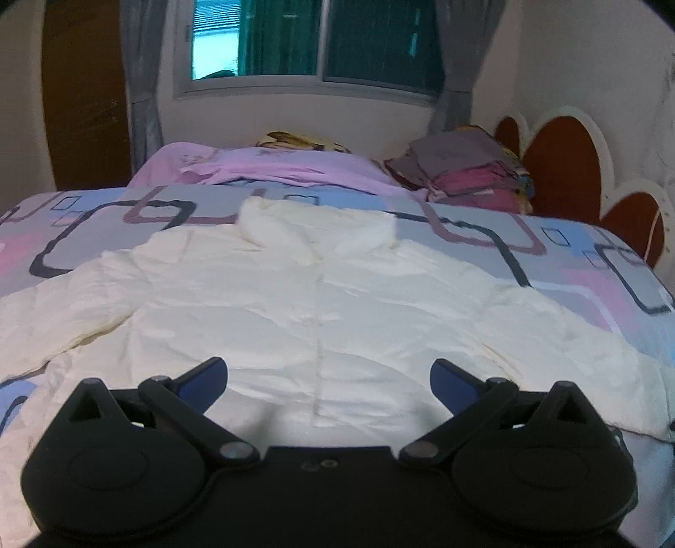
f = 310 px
**I need the actual distance from the cream button-front shirt located at (320, 295) to the pink sheet located at (270, 168), not the on-screen one. No need to be exact. Write numbers in words.**
fifty-one centimetres

**Compare the depth of the patterned bedspread located at (591, 261) and the pink sheet located at (270, 168); which is closer to the camera?**
the patterned bedspread

**Can you tell how far the cream button-front shirt located at (320, 295) is from the camera? No need to be exact. Write numbers in words.**
thirty-three centimetres

**Please report the distance between the lens and the spot at pixel (194, 296). No need to be exact. Write numbers in words.**
thirty-one centimetres

**What distance separates the spot at pixel (196, 479) from the camera? No need to be exact. Write numbers in words.**
five centimetres

**Please compute the straight-line distance between the patterned bedspread located at (591, 261) and the spot at pixel (335, 250). No need to be exact. Write numbers in words.**
fifty-five centimetres

